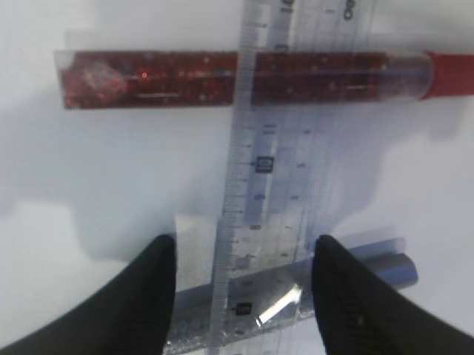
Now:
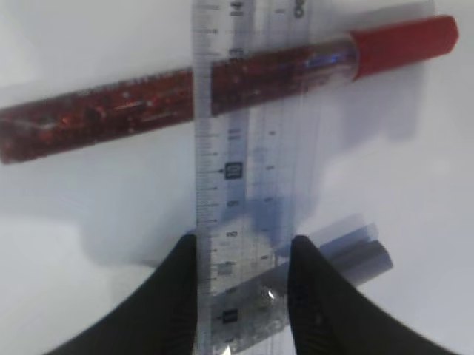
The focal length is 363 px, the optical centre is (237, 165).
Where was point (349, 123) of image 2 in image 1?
[397, 142]
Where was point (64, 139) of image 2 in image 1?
[135, 95]
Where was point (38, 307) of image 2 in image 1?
[55, 257]
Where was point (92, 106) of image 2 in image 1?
[171, 68]
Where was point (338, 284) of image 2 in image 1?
on the gripper
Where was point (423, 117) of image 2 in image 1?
[464, 152]
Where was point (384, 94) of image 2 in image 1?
[437, 121]
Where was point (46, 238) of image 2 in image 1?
[82, 190]
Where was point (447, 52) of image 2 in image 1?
out of view
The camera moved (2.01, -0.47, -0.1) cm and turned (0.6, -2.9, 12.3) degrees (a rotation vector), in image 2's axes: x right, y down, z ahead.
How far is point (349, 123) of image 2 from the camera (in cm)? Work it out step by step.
In image 1: (397, 142)
Lens distortion: small
Without the rotation = (397, 142) rotated by (-0.6, 2.9, -12.3) degrees = (411, 109)
Shift in x = 411 - 349 = 62 px
Pixels from centre = 411 - 237 = 174 px
Depth = (focal length × move right - pixels from centre × move ahead) / shift = (363 × 2.01 - 174 × (-0.1)) / 62 = (729.63 - (-17.4)) / 62 = 747.03 / 62 = 12.0 cm
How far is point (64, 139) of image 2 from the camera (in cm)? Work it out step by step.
In image 1: (135, 95)
Lens distortion: small
Without the rotation = (135, 95) rotated by (-0.6, 2.9, -12.3) degrees = (143, 121)
Shift in x = 143 - 64 = 79 px
Pixels from centre = 143 - 237 = -94 px
Depth = (focal length × move right - pixels from centre × move ahead) / shift = (363 × 2.01 - (-94) × (-0.1)) / 79 = (729.63 - 9.4) / 79 = 720.23 / 79 = 9.1 cm
